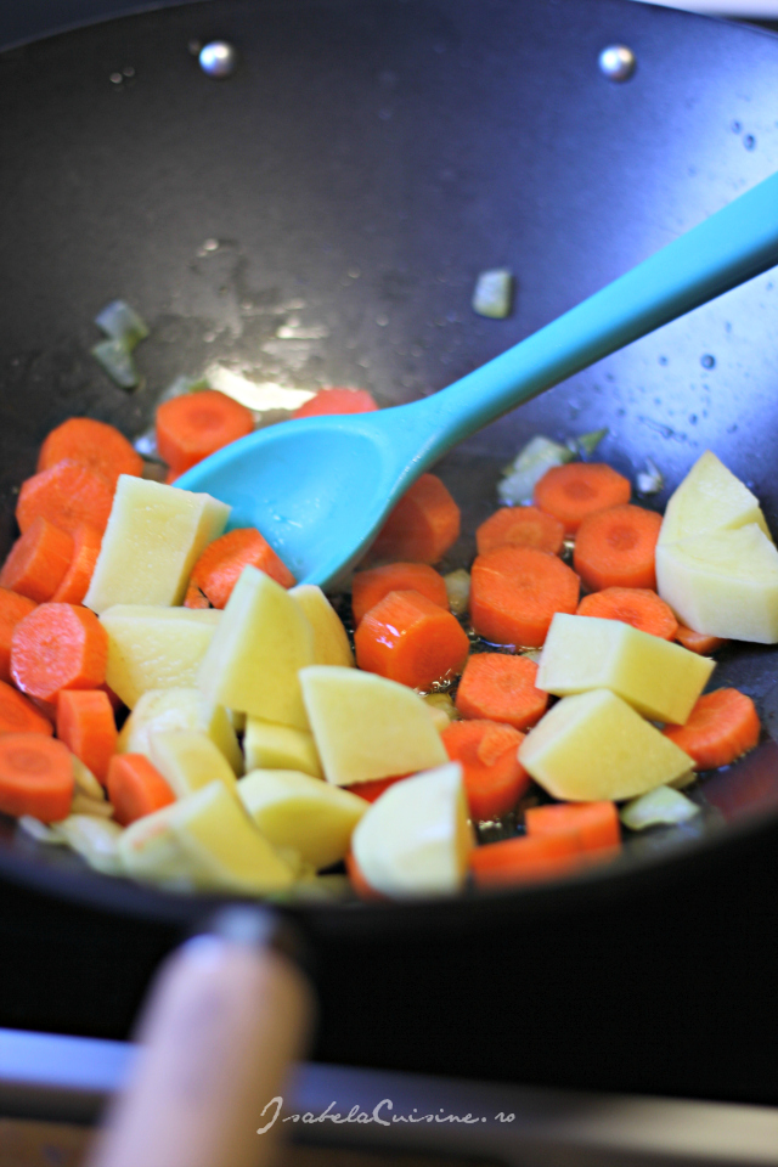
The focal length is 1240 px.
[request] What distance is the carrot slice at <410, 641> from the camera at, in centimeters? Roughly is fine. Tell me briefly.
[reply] In camera coordinates, the carrot slice at <410, 641> has a depth of 26cm.
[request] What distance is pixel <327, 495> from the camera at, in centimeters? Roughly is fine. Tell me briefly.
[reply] In camera coordinates, pixel <327, 495> has a depth of 29cm.
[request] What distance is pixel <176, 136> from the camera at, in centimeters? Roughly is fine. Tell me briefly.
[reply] In camera coordinates, pixel <176, 136> has a depth of 32cm.
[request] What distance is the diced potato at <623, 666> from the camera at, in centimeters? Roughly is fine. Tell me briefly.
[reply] In camera coordinates, the diced potato at <623, 666> has a depth of 24cm.
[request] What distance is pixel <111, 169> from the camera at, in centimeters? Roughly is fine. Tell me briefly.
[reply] In camera coordinates, pixel <111, 169> has a depth of 32cm.
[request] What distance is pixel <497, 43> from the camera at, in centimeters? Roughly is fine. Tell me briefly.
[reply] In camera coordinates, pixel <497, 43> has a depth of 31cm.
